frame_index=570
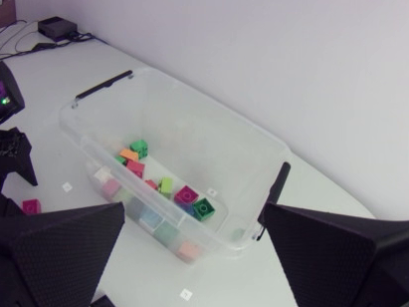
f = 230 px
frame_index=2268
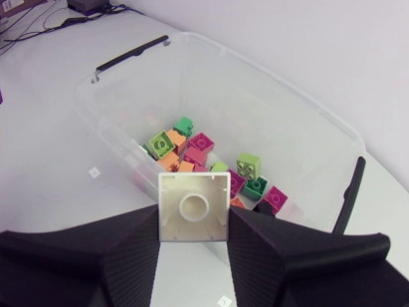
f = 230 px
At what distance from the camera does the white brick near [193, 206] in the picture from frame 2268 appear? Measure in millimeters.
The depth is 98 millimeters.

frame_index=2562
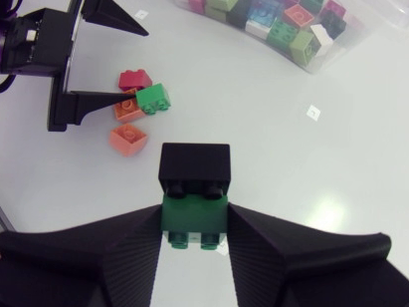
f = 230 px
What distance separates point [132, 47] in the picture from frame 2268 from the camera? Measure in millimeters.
It's 564 millimeters away.

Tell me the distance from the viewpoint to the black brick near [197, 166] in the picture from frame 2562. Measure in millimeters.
Roughly 93 millimeters from the viewpoint.

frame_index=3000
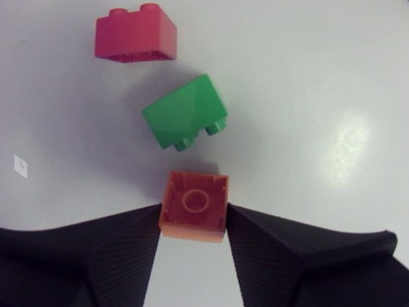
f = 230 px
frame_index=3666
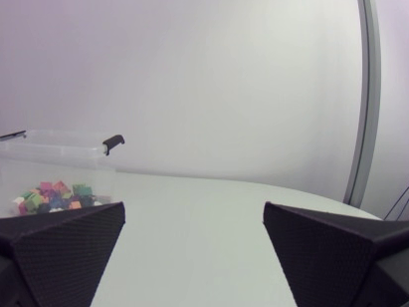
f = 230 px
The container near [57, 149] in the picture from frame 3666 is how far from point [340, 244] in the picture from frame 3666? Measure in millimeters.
Somewhere around 396 millimeters.

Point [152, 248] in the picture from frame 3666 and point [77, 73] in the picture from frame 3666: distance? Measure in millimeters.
Best guess: 691 millimeters.

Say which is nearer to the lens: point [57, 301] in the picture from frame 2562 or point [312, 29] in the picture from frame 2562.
Point [57, 301] in the picture from frame 2562 sits closer.

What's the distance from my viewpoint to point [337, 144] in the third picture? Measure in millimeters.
It's about 247 millimeters away.

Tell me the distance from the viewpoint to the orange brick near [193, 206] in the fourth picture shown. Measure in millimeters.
134 millimeters or so.

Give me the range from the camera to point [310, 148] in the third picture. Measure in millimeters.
Roughly 250 millimeters.

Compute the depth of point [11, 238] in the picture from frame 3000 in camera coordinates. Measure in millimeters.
About 46 millimeters from the camera.

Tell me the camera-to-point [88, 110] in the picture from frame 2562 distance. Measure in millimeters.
It's roughly 202 millimeters from the lens.

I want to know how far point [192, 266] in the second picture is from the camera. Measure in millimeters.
It's 282 millimeters away.

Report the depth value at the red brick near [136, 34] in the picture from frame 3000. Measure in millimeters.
Depth: 82 millimeters.

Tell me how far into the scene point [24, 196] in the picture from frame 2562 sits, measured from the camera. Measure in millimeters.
Its depth is about 278 millimeters.

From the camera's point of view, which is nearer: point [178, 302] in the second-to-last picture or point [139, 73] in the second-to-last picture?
Point [139, 73] in the second-to-last picture is nearer the lens.

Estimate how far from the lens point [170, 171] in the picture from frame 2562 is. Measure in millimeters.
92 millimeters from the camera.

